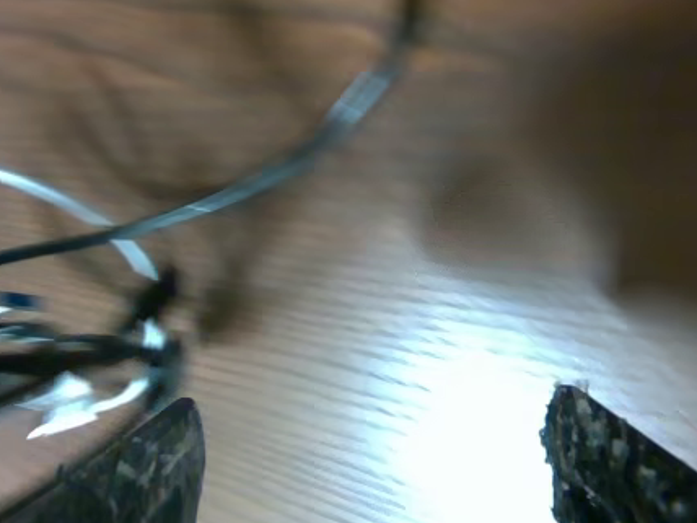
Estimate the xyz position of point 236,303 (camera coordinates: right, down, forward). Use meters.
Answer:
(-0.036, 0.014, 0.171)

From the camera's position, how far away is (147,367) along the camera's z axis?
0.650 feet

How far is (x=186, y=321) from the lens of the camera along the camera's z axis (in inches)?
7.23

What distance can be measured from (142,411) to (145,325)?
1.44 inches

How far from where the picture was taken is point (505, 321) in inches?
5.11

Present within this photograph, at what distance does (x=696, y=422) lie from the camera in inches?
4.46

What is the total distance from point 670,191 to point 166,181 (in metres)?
0.14

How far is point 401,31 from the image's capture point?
0.423ft

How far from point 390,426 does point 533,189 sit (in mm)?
77

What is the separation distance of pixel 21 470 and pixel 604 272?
27.5 cm

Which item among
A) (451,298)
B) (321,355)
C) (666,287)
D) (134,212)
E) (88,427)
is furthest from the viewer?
(88,427)

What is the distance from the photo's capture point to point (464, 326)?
0.444 feet

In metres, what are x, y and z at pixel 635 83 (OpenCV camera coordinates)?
(0.060, -0.037, 0.107)

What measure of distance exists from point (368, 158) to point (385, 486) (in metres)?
0.10

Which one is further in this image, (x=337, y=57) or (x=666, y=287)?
(x=337, y=57)

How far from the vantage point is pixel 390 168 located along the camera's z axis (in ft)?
0.45

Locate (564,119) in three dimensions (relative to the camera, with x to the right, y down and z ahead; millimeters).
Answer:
(48, -31, 115)

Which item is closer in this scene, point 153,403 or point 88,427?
point 153,403

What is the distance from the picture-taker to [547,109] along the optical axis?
0.12 m

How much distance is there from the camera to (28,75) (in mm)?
200

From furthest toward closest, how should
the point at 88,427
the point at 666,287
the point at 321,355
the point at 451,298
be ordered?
1. the point at 88,427
2. the point at 321,355
3. the point at 451,298
4. the point at 666,287

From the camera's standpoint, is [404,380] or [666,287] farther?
[404,380]

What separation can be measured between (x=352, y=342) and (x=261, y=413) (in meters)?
0.05
